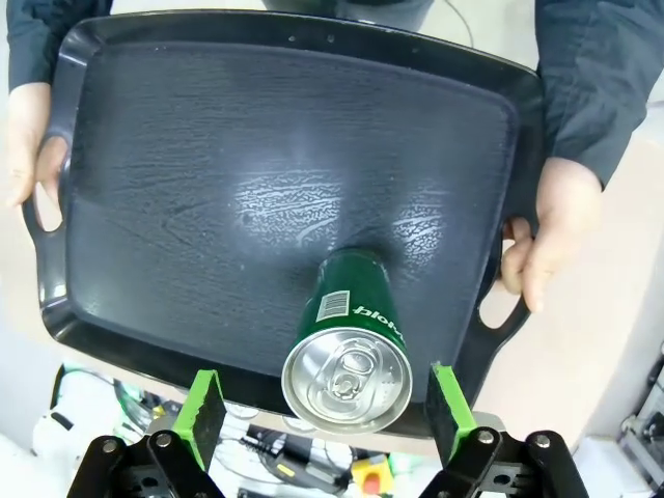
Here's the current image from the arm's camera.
the spot at pixel (268, 251) depth value (meters)	0.298
the spot at pixel (36, 445) camera depth (meters)	0.514
depth to the spot at pixel (74, 381) (meters)	0.740
distance the spot at pixel (74, 381) to the spot at pixel (268, 251) (meters)	0.794
viewer distance to the spot at pixel (615, 463) (meters)	1.336
